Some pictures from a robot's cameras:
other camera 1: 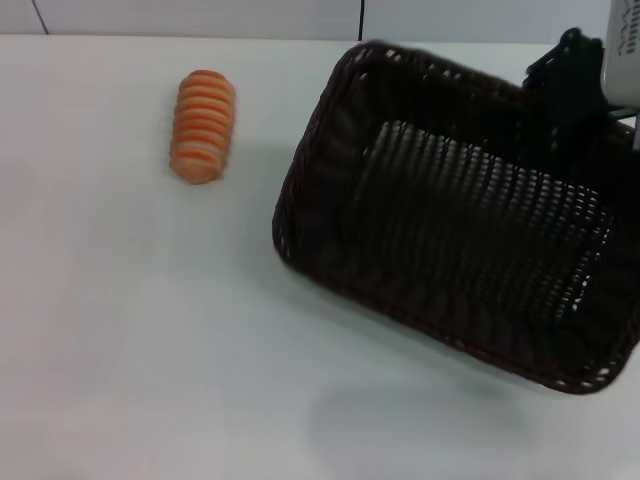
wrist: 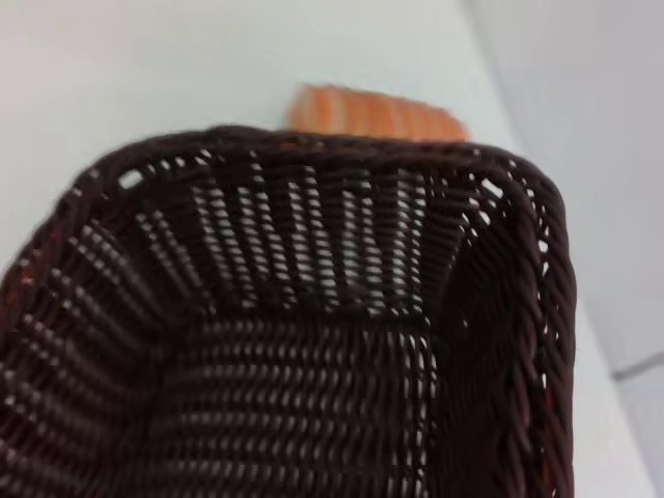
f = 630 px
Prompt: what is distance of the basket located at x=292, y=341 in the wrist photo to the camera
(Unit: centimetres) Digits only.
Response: 35.4

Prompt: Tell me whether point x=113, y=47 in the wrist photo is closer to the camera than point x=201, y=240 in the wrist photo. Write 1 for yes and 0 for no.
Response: 0

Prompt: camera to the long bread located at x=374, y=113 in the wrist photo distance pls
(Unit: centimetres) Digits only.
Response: 42.8

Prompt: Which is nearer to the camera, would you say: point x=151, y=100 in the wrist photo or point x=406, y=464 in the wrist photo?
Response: point x=406, y=464 in the wrist photo

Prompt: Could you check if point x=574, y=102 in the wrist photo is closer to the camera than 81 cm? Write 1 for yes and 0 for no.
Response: 1

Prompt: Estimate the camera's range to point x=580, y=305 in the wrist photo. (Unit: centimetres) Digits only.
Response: 50.1

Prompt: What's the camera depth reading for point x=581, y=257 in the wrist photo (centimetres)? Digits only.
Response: 50.4

